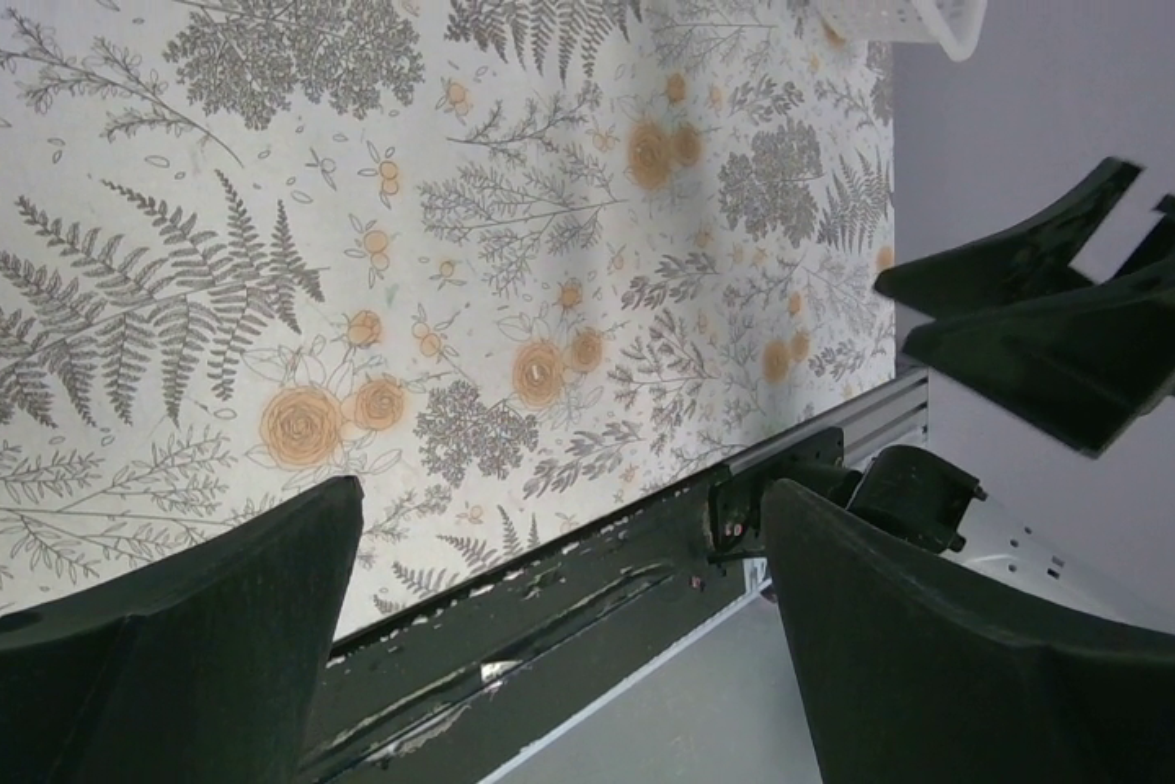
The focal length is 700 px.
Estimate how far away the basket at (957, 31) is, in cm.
54.1
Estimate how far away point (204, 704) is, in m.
0.09
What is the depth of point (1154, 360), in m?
0.25
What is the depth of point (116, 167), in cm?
27.6
